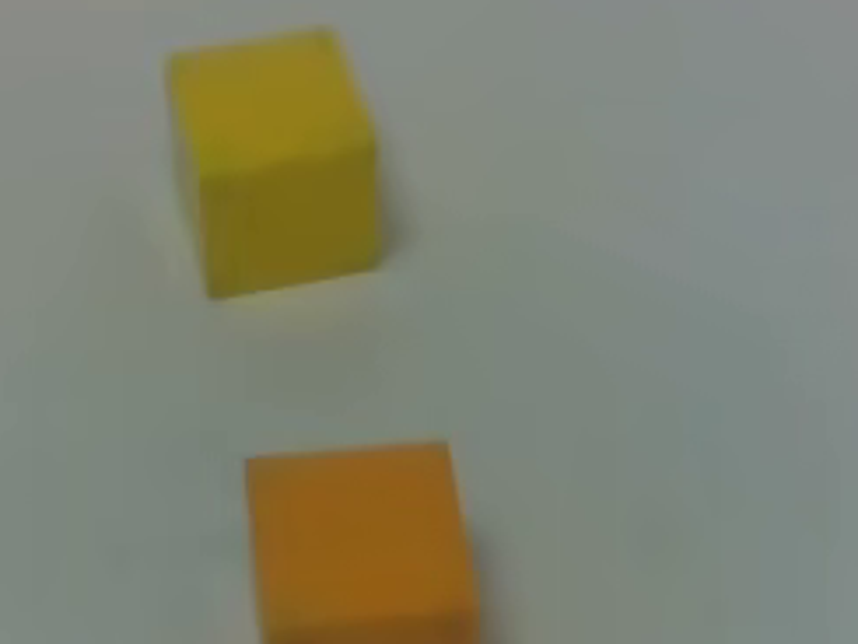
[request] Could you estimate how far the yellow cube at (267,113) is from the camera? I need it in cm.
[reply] 46.8cm
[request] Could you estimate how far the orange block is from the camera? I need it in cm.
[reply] 38.8cm
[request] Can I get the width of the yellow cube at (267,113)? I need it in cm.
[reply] 4.2cm
